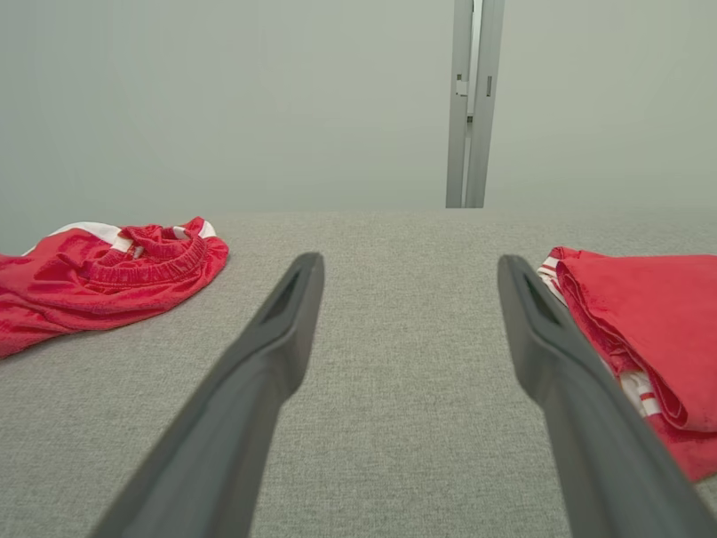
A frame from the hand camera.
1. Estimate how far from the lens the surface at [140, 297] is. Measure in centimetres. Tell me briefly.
The estimated depth of the surface at [140, 297] from the camera is 36.0 centimetres.
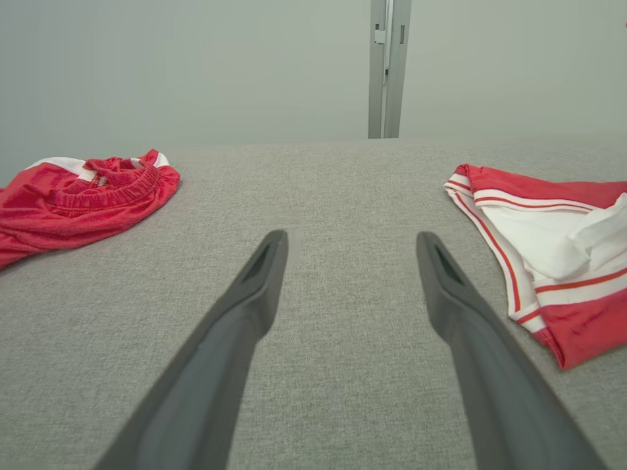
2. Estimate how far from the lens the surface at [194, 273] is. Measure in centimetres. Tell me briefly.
The estimated depth of the surface at [194, 273] from the camera is 26.4 centimetres.
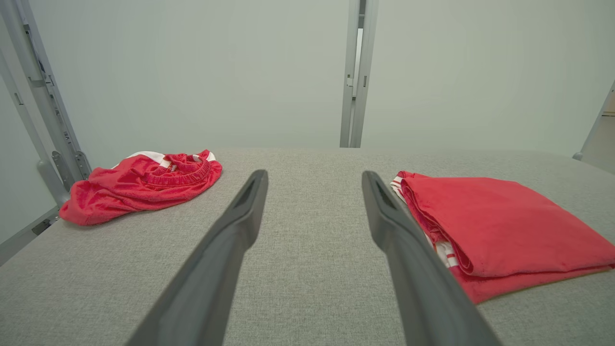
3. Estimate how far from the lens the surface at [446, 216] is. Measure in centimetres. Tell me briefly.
The estimated depth of the surface at [446, 216] from the camera is 28.2 centimetres.
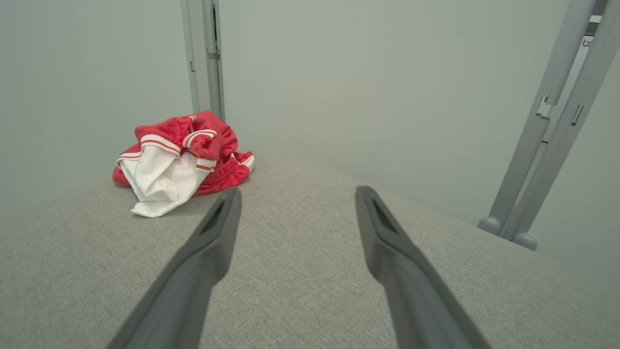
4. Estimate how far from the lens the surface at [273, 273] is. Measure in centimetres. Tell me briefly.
The estimated depth of the surface at [273, 273] from the camera is 28.1 centimetres.
